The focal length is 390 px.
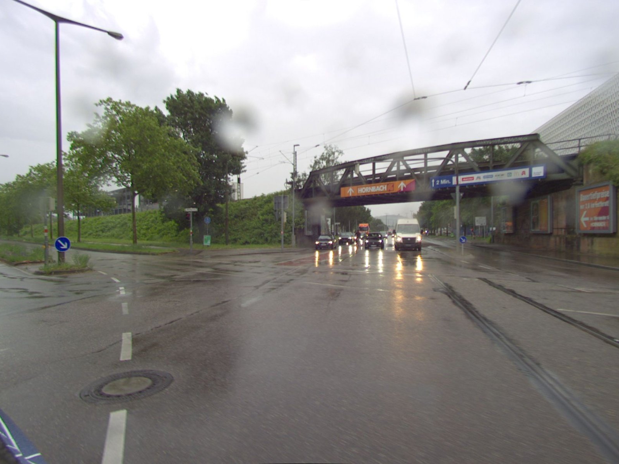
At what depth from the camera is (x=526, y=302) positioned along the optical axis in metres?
8.12

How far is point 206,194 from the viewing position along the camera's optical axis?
4177cm

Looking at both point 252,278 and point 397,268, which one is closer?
point 252,278

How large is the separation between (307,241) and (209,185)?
13.1 m

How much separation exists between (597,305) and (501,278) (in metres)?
4.63

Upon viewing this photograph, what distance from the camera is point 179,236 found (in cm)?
5397

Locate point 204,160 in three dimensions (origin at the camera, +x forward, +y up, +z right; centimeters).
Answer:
(4122, 741, -1131)

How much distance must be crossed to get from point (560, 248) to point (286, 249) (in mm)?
22671

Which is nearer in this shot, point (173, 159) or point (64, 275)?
point (64, 275)

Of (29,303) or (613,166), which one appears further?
(613,166)

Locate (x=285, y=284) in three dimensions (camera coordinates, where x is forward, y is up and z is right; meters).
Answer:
(11.72, -1.53, -0.73)

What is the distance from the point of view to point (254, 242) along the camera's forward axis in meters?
38.5

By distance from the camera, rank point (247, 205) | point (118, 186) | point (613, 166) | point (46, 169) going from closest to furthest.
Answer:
point (613, 166) < point (118, 186) < point (247, 205) < point (46, 169)

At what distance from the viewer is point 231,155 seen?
47256 mm

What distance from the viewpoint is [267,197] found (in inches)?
1861

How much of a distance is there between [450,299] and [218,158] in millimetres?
37440

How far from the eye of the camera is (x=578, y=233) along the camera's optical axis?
24.8m

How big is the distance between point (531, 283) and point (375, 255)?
23.9m

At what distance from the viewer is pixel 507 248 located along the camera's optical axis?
36.1 meters

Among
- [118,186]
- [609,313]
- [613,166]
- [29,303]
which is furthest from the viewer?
[118,186]

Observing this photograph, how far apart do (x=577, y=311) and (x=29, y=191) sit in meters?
65.6

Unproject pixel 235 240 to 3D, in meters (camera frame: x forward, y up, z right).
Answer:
(40.86, -0.90, -7.85)

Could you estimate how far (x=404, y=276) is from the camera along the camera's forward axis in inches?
532
